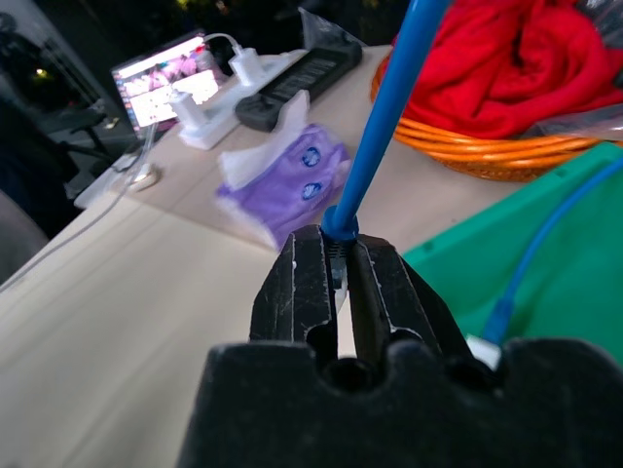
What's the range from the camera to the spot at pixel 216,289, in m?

The spot at pixel 216,289 sits 0.362 m from the camera.

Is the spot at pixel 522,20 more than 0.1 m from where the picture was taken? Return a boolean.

true

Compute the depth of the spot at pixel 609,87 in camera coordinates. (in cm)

The camera sees the spot at pixel 609,87 at a depth of 22.9 cm.

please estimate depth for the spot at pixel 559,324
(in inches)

From the viewpoint of this photo, the spot at pixel 559,324 is 8.0 in away.

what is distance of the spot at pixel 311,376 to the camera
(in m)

From the lens, the spot at pixel 311,376 is about 0.057 m away.

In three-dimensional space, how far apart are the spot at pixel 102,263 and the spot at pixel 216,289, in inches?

The direct distance between the spot at pixel 102,263 and the spot at pixel 216,289 works out to 8.2 in.

